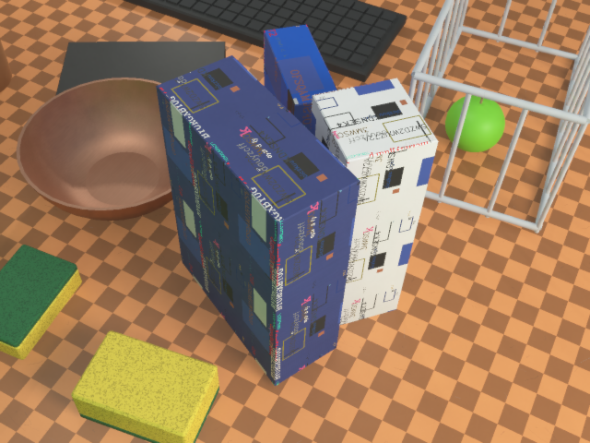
<question>what is distance between the sponge at (147, 390) and the box at (258, 213)
I need it in m.</question>
<answer>0.185</answer>
<question>depth of the box at (258, 213)
I need it in m.</question>
<answer>0.457</answer>
<question>Distance from the bowl at (99, 150) to the surface at (418, 145) in m?</question>
<answer>0.389</answer>
<question>Can you estimate how far the surface at (151, 15) is from the surface at (56, 365) in m?</question>
<answer>0.485</answer>
<question>From the camera, how far is the bowl at (99, 150) in m?</question>
<answer>0.754</answer>
